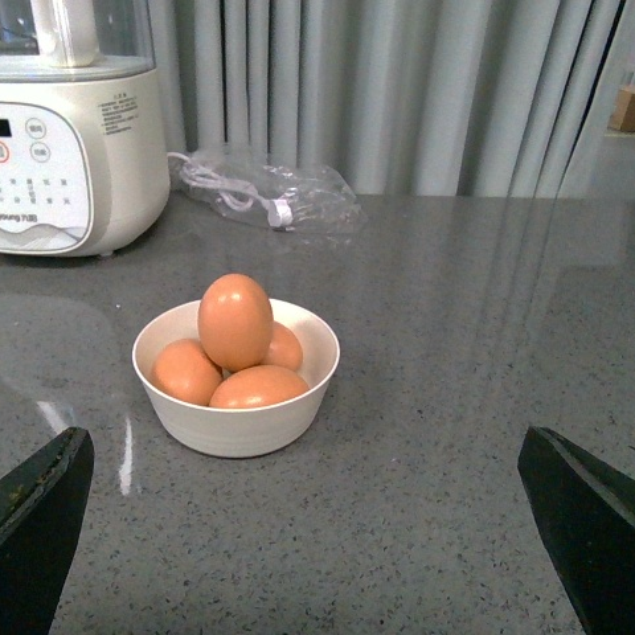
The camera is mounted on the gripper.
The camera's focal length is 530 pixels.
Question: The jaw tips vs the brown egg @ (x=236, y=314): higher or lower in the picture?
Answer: Lower.

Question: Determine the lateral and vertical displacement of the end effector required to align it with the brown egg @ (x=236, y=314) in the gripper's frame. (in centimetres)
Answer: 1.8 cm to the left; 6.7 cm down.

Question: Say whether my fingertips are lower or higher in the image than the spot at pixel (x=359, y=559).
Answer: Higher.

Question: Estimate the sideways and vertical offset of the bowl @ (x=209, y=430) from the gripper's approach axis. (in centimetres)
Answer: 3.1 cm to the left; 11.2 cm down.

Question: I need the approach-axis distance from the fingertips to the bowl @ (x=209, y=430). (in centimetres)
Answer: ~13.0 cm.

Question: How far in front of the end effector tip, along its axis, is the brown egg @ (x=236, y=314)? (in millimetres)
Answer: ~171 mm.

